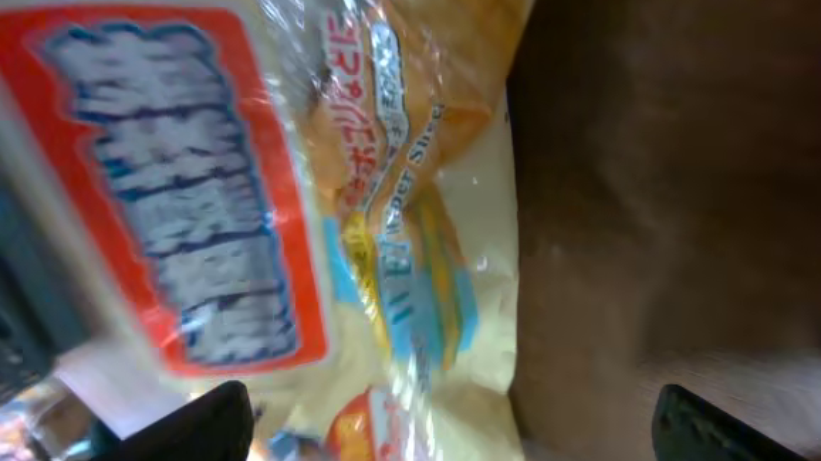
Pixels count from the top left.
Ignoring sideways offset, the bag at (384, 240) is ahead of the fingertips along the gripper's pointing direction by 1.7 cm.
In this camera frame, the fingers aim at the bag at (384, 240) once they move up.
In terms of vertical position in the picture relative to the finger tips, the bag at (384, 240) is further up.
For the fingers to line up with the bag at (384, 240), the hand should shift 1.4 cm to the left.
